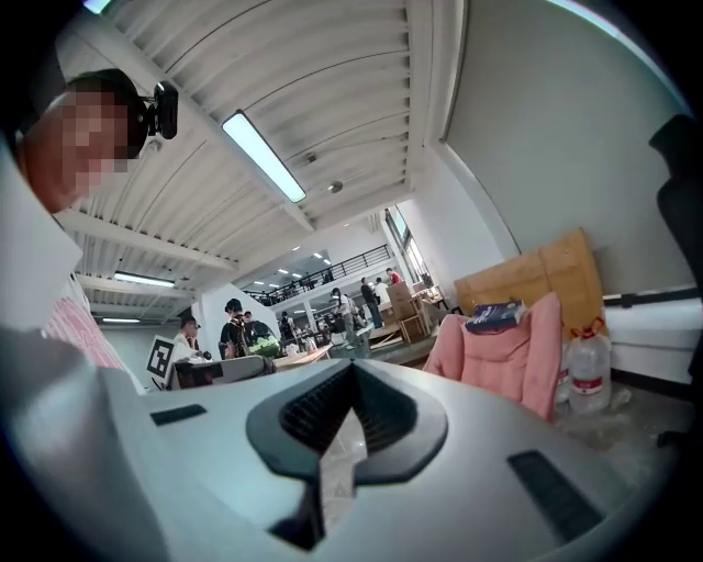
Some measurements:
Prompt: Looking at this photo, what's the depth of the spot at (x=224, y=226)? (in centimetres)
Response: 204.1

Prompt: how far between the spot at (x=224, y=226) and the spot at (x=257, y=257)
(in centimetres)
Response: 95.3

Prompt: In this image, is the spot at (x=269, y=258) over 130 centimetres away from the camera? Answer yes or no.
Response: yes

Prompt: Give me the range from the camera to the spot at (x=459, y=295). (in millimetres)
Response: 2214

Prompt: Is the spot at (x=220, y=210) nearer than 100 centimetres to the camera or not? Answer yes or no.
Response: no

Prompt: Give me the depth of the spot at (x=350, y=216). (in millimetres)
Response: 2699

